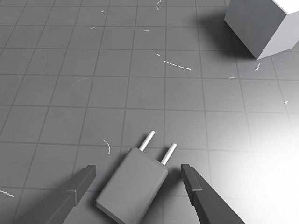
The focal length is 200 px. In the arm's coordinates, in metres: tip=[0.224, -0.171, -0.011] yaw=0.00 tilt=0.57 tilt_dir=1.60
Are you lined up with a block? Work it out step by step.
Block: pixel (265, 24)
Where the gripper would land: (139, 172)
Gap right in the image ≈ 0.106 m
Gap up in the image ≈ 0.115 m
Image right, in the arm's axes = (cos(yaw), sin(yaw)) = (cos(0.00), sin(0.00)) = (1.000, 0.000)
Image up, in the arm's axes = (-sin(yaw), cos(yaw)) = (0.000, 1.000)
Move = gap right × image right + gap up × image up = 0.106 × (1.000, 0.000) + 0.115 × (0.000, 1.000) = (0.106, 0.115) m
Target = tip + move = (0.224, -0.171) + (0.106, 0.115) = (0.330, -0.056) m
Distance to move = √(0.106² + 0.115²) = 0.156 m
Lined up (within 0.02 m)? 0.156 ≥ 0.02, so no
